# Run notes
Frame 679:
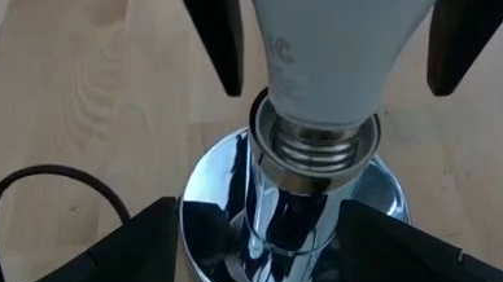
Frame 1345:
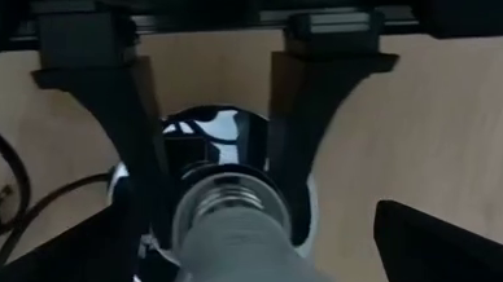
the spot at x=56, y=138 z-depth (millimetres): 197
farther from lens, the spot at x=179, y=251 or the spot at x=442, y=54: spot at x=442, y=54
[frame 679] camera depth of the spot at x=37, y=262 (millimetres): 178
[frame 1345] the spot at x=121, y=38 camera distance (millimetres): 121
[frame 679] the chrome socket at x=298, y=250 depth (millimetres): 167
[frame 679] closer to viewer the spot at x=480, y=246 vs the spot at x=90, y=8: spot at x=480, y=246
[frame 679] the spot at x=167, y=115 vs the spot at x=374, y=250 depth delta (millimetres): 143
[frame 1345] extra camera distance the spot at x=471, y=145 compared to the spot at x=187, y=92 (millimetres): 35
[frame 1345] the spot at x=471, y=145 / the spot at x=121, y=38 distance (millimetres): 209
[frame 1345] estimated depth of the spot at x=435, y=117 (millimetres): 245
